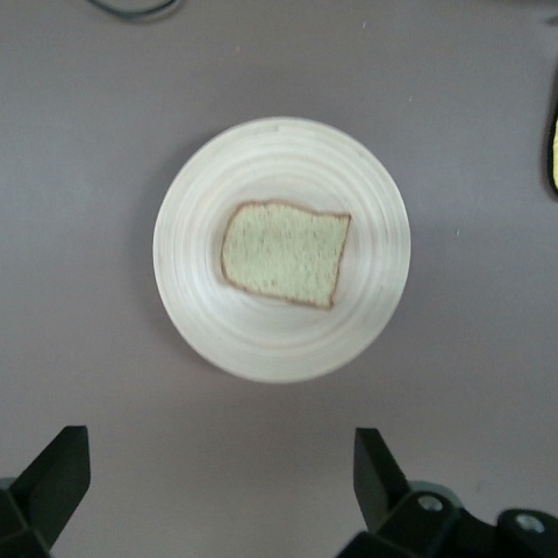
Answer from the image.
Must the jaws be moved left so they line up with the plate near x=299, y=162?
no
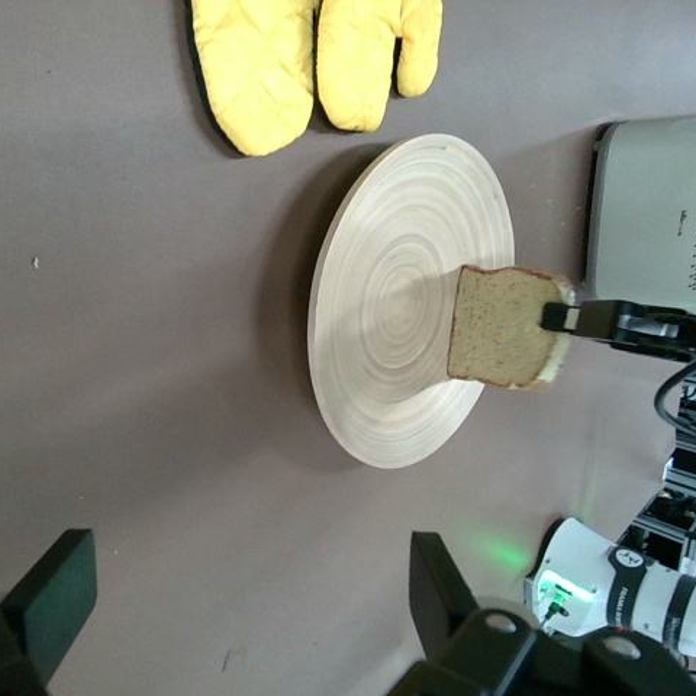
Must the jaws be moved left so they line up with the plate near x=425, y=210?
no
